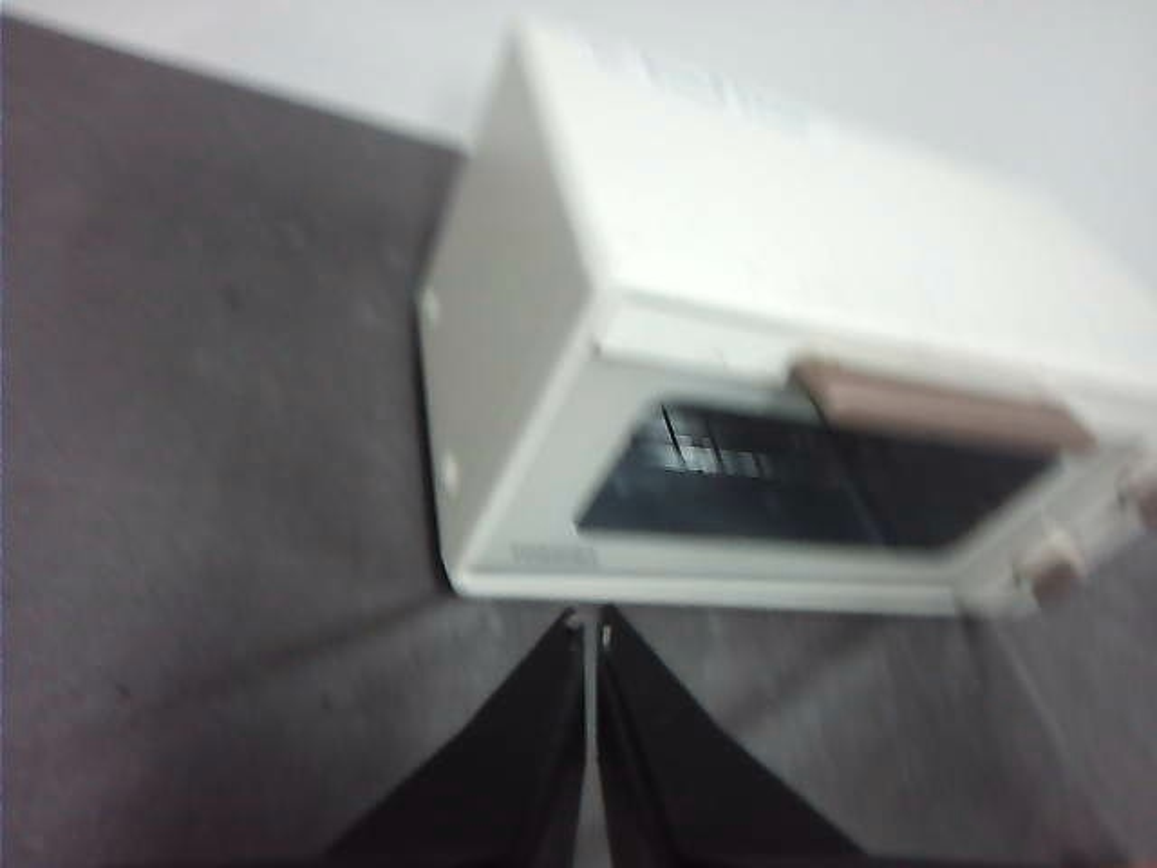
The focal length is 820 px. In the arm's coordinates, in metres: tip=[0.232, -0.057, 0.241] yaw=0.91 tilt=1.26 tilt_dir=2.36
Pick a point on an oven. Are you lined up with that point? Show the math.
Oven: pixel (761, 380)
Where the gripper would land, going straight down: below the picture
Gap right in the picture ≈ 0.081 m
Gap up in the picture ≈ 0.157 m
Picture right, in the arm's axes = (cos(yaw), sin(yaw)) = (cos(0.91), sin(0.91)) = (0.614, 0.790)
Picture up, in the arm's axes = (-sin(yaw), cos(yaw)) = (-0.790, 0.614)
Move = gap right × picture right + gap up × picture up = 0.081 × (0.614, 0.790) + 0.157 × (-0.790, 0.614) = (-0.074, 0.160) m
Target = tip + move = (0.232, -0.057) + (-0.074, 0.160) = (0.158, 0.103) m
Length of the move = √((-0.074)² + 0.160²) = 0.176 m
Lined up (within 0.02 m)? 0.176 ≥ 0.02, so no
